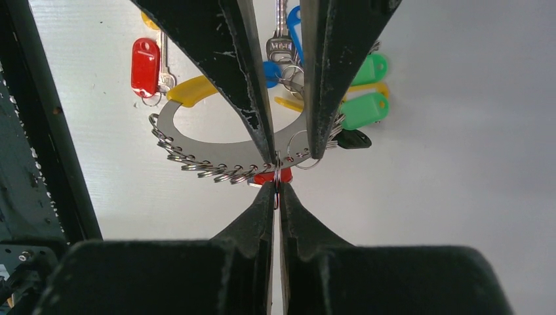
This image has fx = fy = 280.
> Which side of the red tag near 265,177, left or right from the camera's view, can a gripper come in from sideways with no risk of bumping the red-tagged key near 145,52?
right
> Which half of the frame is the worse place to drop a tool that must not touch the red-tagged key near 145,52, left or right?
left
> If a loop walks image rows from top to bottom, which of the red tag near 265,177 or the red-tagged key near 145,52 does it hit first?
the red-tagged key
